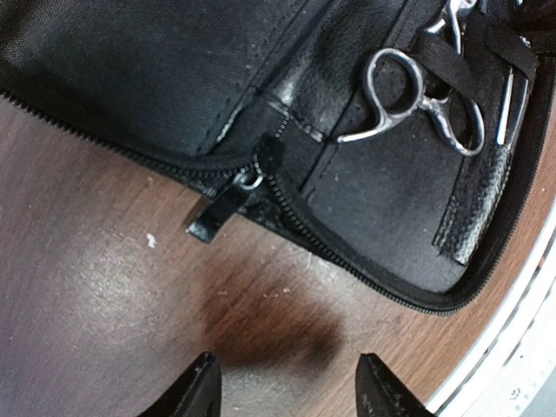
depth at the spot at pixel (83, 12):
6.7 cm
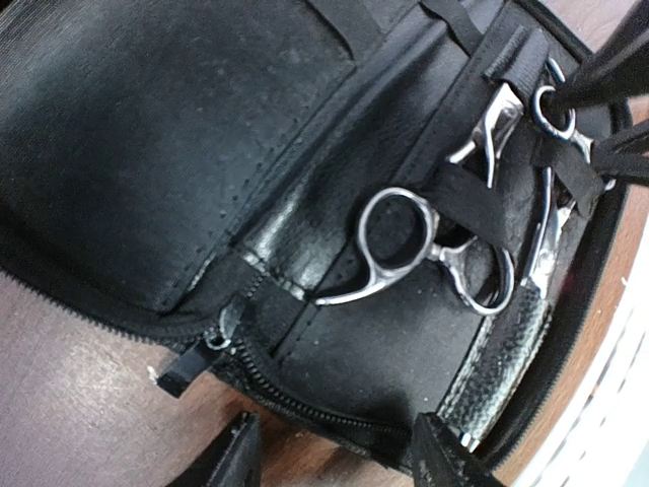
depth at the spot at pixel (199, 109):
7.2 cm
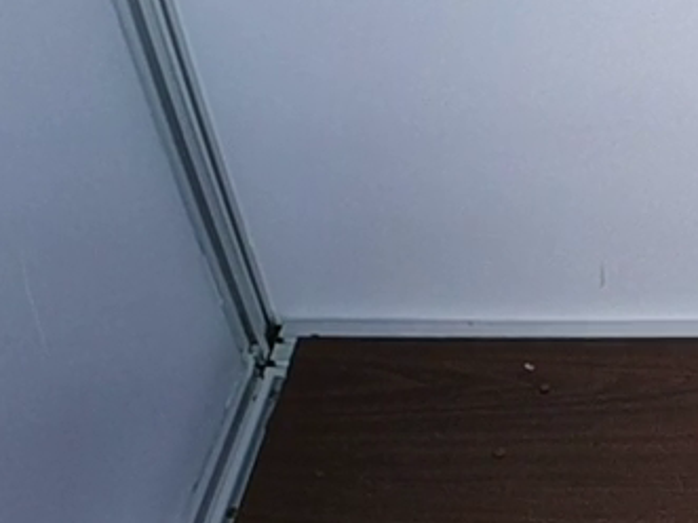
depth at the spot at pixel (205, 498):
51.4 cm
